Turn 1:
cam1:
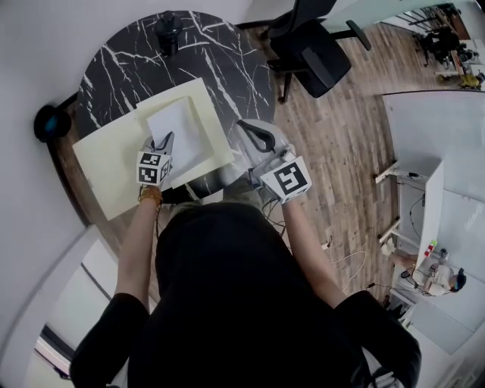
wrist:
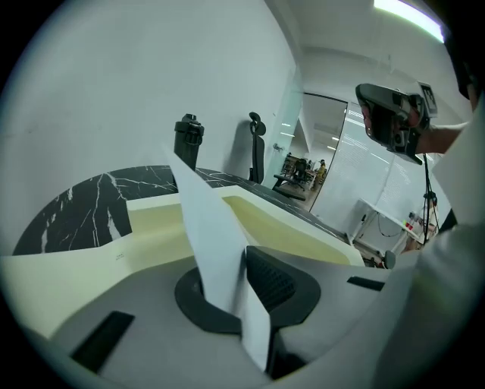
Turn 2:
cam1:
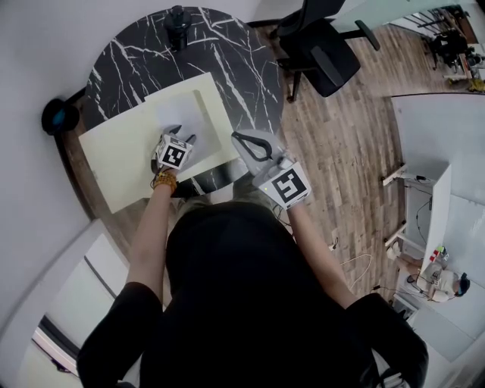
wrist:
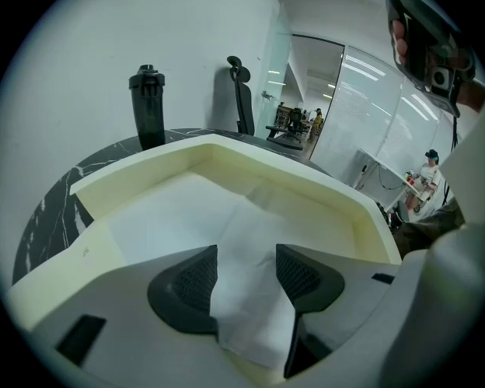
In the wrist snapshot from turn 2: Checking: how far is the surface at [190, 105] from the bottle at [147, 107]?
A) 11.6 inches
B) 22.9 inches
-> B) 22.9 inches
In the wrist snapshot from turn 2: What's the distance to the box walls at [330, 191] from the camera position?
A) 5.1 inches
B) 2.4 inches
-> A) 5.1 inches
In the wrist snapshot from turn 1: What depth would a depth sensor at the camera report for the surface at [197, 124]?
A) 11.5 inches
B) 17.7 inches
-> A) 11.5 inches
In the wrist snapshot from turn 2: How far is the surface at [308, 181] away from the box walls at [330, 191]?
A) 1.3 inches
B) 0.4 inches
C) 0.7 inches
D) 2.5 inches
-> A) 1.3 inches
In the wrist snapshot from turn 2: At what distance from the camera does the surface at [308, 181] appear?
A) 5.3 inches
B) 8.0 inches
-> A) 5.3 inches
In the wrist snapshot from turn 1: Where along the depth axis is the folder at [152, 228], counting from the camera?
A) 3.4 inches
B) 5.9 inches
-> B) 5.9 inches
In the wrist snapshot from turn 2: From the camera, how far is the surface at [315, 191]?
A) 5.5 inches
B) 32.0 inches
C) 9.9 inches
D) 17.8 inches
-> A) 5.5 inches
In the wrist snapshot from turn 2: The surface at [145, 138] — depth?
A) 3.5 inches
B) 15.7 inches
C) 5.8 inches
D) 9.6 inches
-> D) 9.6 inches
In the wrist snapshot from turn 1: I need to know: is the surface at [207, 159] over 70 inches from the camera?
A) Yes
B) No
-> B) No
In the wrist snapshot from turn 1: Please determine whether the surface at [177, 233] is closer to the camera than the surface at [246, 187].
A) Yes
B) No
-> A) Yes
